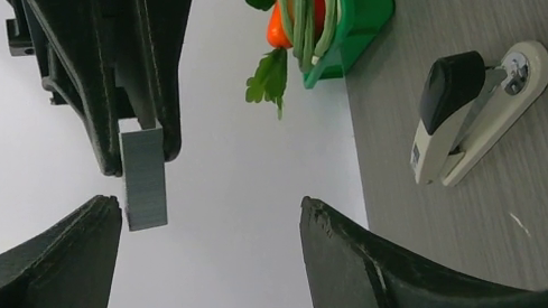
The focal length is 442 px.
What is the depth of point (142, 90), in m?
0.143
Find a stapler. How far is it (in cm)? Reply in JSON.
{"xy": [476, 120], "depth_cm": 31.2}
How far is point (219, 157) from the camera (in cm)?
67.9
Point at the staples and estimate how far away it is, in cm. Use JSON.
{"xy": [145, 181], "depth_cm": 13.1}
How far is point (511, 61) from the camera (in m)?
0.284
